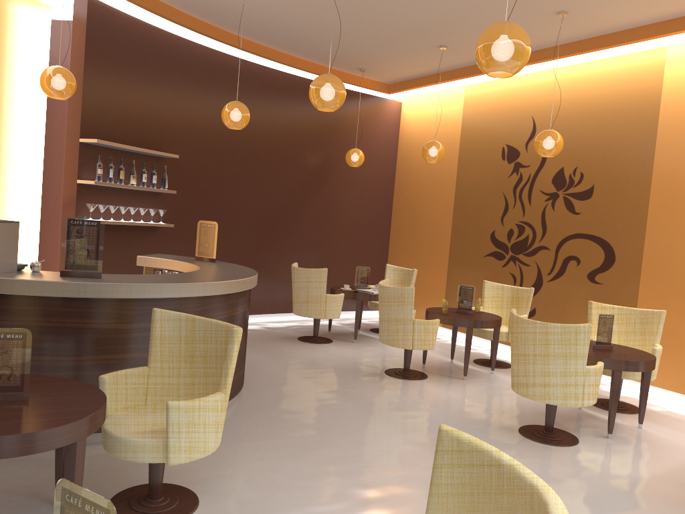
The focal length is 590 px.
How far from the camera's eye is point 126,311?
13.0 ft

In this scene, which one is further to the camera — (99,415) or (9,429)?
(99,415)

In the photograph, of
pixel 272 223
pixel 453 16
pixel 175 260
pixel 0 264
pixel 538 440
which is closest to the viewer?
pixel 0 264

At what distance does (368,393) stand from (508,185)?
4122 mm

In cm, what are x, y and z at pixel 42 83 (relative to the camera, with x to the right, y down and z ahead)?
(-261, -151, 516)

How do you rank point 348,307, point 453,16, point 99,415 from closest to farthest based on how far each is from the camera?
point 99,415 → point 453,16 → point 348,307

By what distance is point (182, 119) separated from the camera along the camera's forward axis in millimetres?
7738

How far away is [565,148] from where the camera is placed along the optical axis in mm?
7647

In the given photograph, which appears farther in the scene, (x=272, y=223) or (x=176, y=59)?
(x=272, y=223)

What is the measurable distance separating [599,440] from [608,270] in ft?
9.03

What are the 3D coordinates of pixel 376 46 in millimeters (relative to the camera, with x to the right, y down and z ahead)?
(462, -2821, 7955)

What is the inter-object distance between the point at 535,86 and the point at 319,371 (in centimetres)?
486

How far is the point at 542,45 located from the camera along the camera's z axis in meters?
7.34

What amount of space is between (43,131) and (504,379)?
6.05m

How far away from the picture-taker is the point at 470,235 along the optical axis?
8.96 meters

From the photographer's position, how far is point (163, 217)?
25.1ft

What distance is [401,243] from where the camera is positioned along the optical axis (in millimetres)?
10290

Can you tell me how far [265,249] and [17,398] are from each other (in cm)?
638

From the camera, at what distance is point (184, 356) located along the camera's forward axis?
352 centimetres

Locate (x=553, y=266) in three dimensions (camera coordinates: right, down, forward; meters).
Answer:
(2.75, 0.13, 7.73)

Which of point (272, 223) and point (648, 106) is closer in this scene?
point (648, 106)

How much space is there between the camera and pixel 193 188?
26.2ft

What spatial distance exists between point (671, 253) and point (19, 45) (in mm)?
7468
